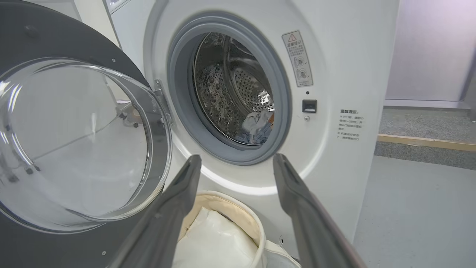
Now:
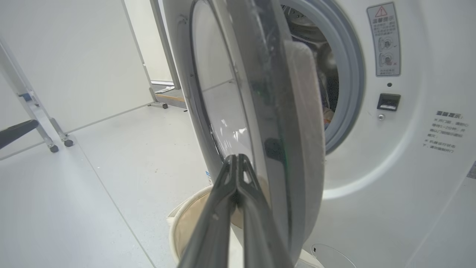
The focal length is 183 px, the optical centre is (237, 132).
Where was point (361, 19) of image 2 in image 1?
[279, 44]
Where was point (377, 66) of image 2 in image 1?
[296, 78]
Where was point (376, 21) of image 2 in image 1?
[289, 45]
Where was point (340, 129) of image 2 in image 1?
[280, 131]
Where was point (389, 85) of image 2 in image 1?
[307, 93]
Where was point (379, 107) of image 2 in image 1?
[304, 110]
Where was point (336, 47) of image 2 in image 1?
[265, 66]
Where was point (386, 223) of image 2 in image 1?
[329, 205]
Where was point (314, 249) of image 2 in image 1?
[281, 240]
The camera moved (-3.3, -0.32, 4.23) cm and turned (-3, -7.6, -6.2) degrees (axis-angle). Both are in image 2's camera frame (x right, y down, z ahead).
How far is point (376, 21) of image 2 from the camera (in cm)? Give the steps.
In image 1: (289, 45)
Lens distortion: too large to triangulate
Depth by eye ≈ 19.2 cm
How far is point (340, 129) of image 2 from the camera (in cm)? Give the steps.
In image 1: (280, 131)
Lens distortion: small
Corrected for the turn = (280, 131) rotated by (3, 7.6, 6.2) degrees = (307, 127)
Disparity in x = 307 - 340 = -33 px
Pixels from centre = 307 - 237 = 70 px
Depth = (focal length × move right - pixels from centre × move ahead) / disparity = (183 × (-3.3) - 70 × 4.23) / (-33) = (-603.9 - 296.1) / (-33) = -900 / (-33) = 27.3 cm
